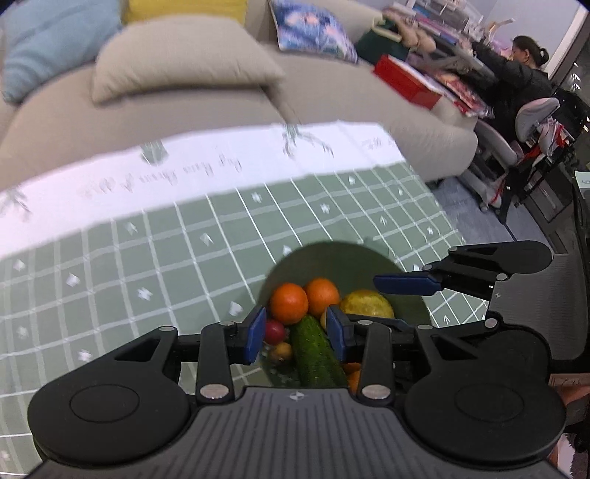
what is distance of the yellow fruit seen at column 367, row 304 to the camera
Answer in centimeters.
Looks like 28.3 centimeters.
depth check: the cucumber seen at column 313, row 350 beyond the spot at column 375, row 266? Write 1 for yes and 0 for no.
0
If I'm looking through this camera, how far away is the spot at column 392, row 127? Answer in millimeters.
About 705 millimeters from the camera.
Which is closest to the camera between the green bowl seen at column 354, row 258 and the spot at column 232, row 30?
Looks like the green bowl seen at column 354, row 258.
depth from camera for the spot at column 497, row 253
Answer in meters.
Roughly 0.154 meters.
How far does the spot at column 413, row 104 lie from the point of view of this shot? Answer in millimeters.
836 millimeters.
